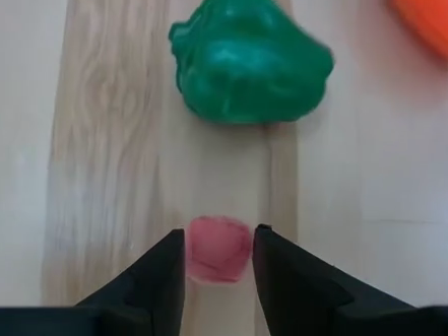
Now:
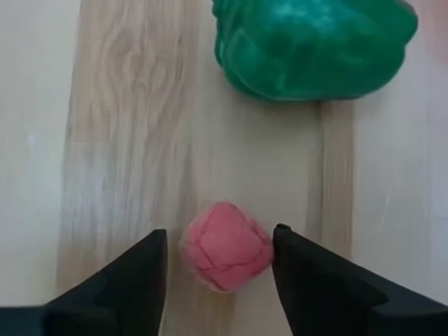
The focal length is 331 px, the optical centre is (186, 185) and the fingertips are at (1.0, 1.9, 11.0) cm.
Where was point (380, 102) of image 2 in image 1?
[317, 121]
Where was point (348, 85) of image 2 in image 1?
[282, 111]
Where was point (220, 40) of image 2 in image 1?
[180, 73]
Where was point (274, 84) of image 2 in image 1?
[221, 111]
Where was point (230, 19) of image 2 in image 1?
[185, 58]
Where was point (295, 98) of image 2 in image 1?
[241, 122]
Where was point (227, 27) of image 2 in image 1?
[183, 64]
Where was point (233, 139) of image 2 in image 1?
[194, 156]
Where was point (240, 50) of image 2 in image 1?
[192, 83]
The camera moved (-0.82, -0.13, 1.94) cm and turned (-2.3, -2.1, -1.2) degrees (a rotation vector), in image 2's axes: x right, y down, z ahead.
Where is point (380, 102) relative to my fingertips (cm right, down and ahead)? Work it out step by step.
Same point in image 1: (317, 121)
Lens distortion: small
Corrected for the turn = (317, 121) rotated by (2.3, 2.1, 1.2) degrees = (334, 109)
Shift in x = 334 − 380 = -46 px
Pixels from centre = 334 − 186 = 148 px
Depth = (focal length × move right − pixels from centre × move ahead) ÷ shift = (331 × (-0.82) − 148 × 1.94) ÷ (-46) = (-271.42 − 287.12) ÷ (-46) = -558.54 ÷ (-46) = 12.1 cm
Right of the camera = (x − centre x) × depth ÷ focal length = (380 − 186) × 12.1 ÷ 331 = 7.1 cm
Down from the camera = (y − centre y) × depth ÷ focal length = (102 − 185) × 12.1 ÷ 331 = -3.0 cm
From the fingertips = (right, down, depth) − fingertips = (7.1, -3.0, 12.1) − (1.0, 1.9, 11.0) = (6.1, -4.9, 1.1) cm
Is that point where the fingertips would close? no
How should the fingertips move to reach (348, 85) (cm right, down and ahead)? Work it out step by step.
Same point in image 1: (282, 111)
Lens distortion: small
Corrected for the turn = (282, 111) rotated by (2.3, 2.1, 1.2) degrees = (298, 98)
Shift in x = 298 − 348 = -50 px
Pixels from centre = 298 − 186 = 112 px
Depth = (focal length × move right − pixels from centre × move ahead) ÷ shift = (331 × (-0.82) − 112 × 1.94) ÷ (-50) = (-271.42 − 217.28) ÷ (-50) = -488.7 ÷ (-50) = 9.8 cm
Right of the camera = (x − centre x) × depth ÷ focal length = (348 − 186) × 9.8 ÷ 331 = 4.8 cm
Down from the camera = (y − centre y) × depth ÷ focal length = (85 − 185) × 9.8 ÷ 331 = -3.0 cm
From the fingertips = (right, down, depth) − fingertips = (4.8, -3.0, 9.8) − (1.0, 1.9, 11.0) = (3.8, -4.9, -1.2) cm
Is that point where the fingertips would close? no
